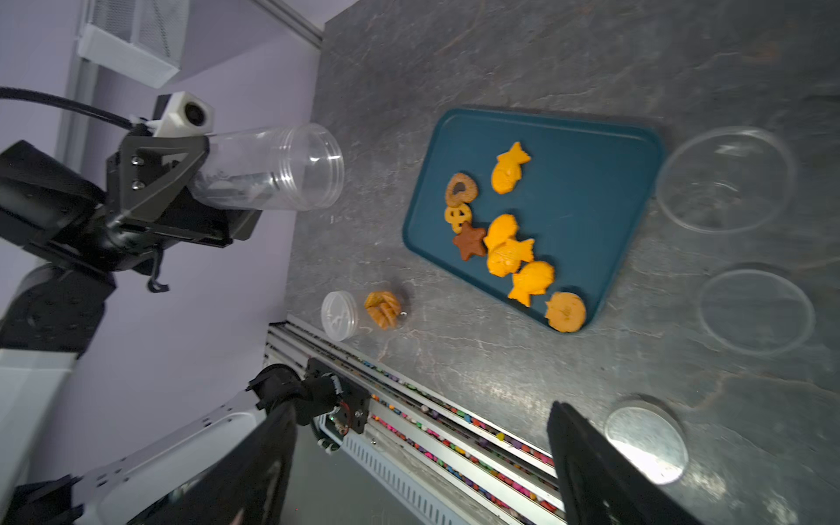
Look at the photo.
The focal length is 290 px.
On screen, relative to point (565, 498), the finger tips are higher.
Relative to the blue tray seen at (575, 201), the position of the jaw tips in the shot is lower.
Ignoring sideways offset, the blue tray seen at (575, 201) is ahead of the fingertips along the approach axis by 27cm.
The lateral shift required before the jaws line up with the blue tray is 18cm to the right.
